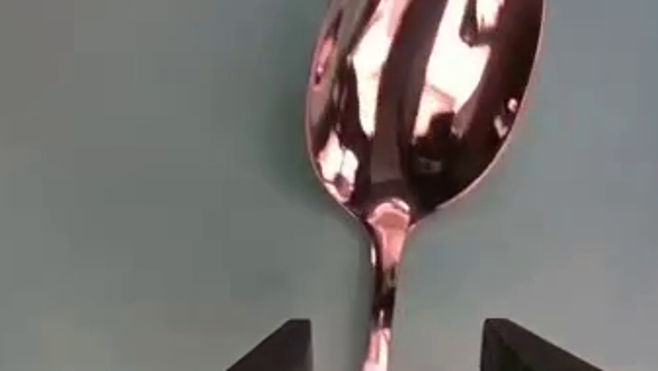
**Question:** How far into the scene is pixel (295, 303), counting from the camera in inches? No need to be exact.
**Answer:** 5 in

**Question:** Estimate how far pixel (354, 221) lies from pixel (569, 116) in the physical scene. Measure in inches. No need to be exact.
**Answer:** 2 in

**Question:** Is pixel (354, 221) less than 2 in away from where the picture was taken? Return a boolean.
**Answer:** False

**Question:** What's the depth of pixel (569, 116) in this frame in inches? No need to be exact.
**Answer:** 5 in

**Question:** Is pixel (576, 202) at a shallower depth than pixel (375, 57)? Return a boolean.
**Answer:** False

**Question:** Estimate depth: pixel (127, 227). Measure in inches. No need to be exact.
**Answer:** 5 in

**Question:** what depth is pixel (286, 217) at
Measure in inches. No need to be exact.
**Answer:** 5 in

